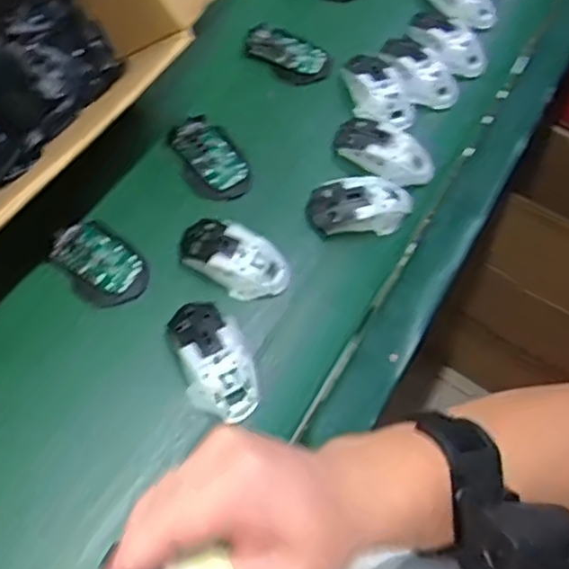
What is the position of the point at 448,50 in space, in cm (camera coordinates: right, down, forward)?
(20.9, -29.8, 83.0)

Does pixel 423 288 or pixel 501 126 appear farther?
pixel 501 126

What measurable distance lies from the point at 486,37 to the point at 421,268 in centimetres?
35.9

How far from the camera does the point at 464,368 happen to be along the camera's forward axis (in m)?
1.416

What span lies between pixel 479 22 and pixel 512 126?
0.528 ft

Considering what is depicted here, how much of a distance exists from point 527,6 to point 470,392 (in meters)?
0.811

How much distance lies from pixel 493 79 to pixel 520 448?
56.6 cm

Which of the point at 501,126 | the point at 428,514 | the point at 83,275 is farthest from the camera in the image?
the point at 501,126

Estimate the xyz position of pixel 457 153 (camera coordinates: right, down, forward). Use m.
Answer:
(0.207, -0.162, 0.815)

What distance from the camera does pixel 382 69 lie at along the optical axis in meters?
0.811

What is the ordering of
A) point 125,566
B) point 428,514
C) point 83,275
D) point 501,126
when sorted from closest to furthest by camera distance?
point 125,566 < point 428,514 < point 83,275 < point 501,126

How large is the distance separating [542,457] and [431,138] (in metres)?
0.458

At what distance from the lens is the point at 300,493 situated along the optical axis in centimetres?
32.0

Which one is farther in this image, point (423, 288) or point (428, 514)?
point (423, 288)

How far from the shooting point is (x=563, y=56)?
90.8 centimetres

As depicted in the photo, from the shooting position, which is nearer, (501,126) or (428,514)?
(428,514)

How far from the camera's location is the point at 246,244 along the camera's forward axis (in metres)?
0.690

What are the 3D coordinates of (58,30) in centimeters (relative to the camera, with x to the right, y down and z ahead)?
(-25.8, -29.1, 70.3)

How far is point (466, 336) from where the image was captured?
132.8 centimetres

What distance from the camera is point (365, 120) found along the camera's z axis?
79.1 cm

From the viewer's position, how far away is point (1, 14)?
622 mm

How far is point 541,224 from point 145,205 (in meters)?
0.589

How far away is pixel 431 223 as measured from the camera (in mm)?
765
